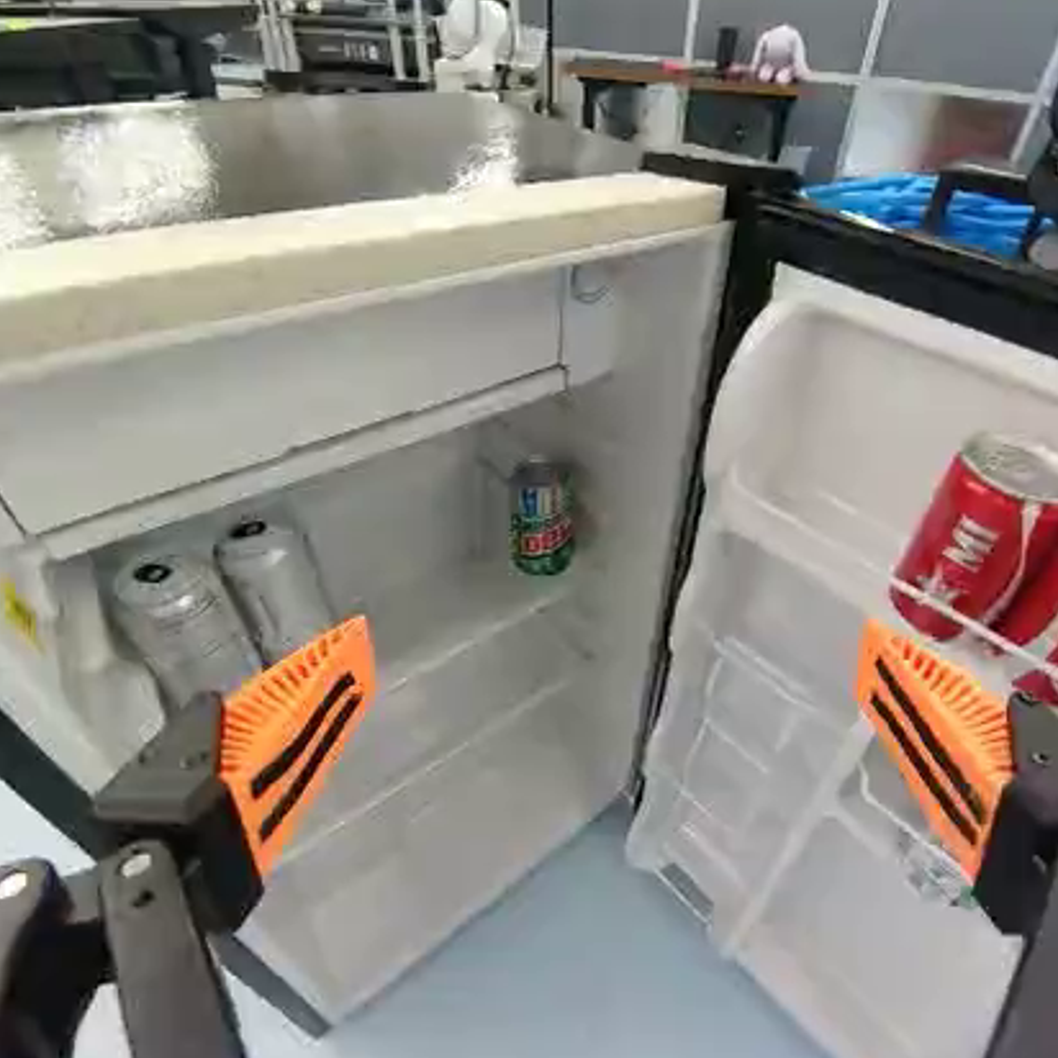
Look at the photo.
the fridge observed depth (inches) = 8.2
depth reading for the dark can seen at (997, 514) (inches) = 11.0
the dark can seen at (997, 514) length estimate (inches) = 3.6
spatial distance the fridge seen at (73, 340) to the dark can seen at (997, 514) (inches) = 14.7
